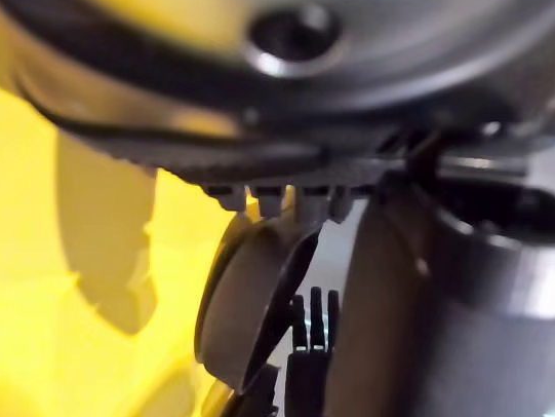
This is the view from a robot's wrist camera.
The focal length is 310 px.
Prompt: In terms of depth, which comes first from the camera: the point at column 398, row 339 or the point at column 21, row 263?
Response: point at column 398, row 339

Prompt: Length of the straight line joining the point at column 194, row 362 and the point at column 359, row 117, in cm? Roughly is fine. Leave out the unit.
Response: 19

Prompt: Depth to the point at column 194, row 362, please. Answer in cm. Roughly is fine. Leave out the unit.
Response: 19

